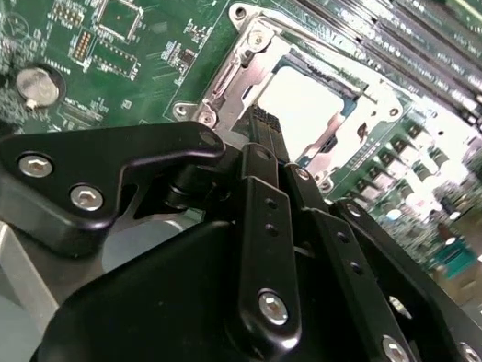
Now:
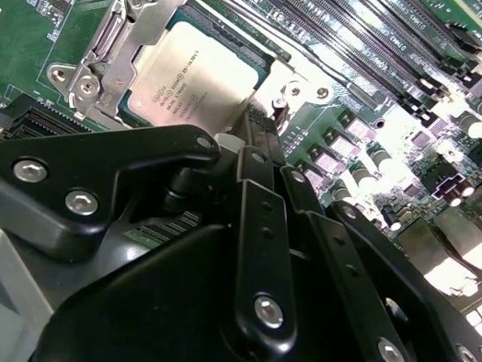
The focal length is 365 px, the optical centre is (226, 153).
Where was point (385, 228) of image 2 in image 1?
[443, 217]
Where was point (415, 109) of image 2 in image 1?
[472, 121]
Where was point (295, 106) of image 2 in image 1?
[372, 124]
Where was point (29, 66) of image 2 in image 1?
[158, 105]
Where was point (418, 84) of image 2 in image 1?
[474, 101]
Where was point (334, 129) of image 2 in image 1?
[401, 139]
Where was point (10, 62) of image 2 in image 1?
[143, 102]
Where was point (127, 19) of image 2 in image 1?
[241, 66]
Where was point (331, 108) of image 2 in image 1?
[400, 123]
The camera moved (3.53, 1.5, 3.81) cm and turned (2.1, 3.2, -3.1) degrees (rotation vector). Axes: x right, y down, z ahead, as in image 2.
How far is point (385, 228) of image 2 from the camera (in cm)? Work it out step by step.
In image 1: (443, 217)
Lens distortion: small
With the camera's turn undone = (443, 217) rotated by (-2.1, -3.2, 3.1) degrees = (414, 240)
Shift in x = 414 − 385 = 29 px
Pixels from centre = 414 − 226 = 188 px
Depth = (focal length × move right − pixels from centre × move ahead) ÷ shift = (365 × 3.53 − 188 × 3.81) ÷ 29 = (1288.45 − 716.28) ÷ 29 = 572.17 ÷ 29 = 19.7 cm
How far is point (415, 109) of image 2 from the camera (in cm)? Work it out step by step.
In image 1: (472, 121)
Lens distortion: small
With the camera's turn undone = (472, 121) rotated by (-2.1, -3.2, 3.1) degrees = (444, 148)
Shift in y = 148 − 109 = 39 px
Pixels from centre = 148 − 153 = -5 px
Depth = (focal length × move down − pixels from centre × move ahead) ÷ shift = (365 × 1.5 − (-5) × 3.81) ÷ 39 = (547.5 − (-19.05)) ÷ 39 = 566.55 ÷ 39 = 14.5 cm
